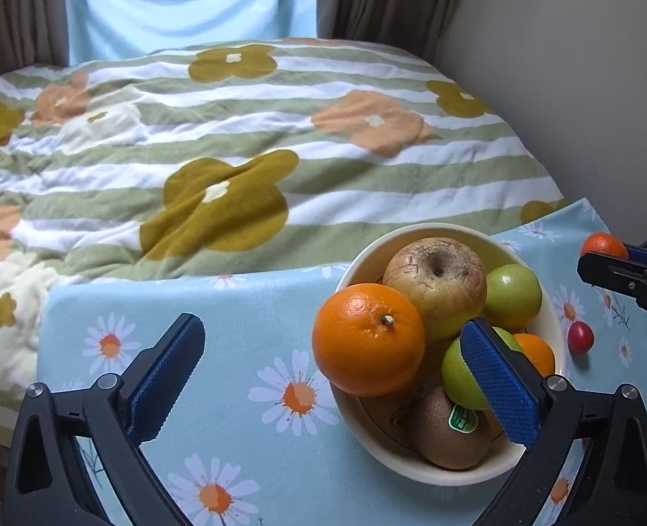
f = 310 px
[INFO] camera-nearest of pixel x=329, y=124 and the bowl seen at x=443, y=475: The bowl seen at x=443, y=475.
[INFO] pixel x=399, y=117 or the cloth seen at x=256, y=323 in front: The cloth seen at x=256, y=323.
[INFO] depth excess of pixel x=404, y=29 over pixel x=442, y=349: 839 mm.
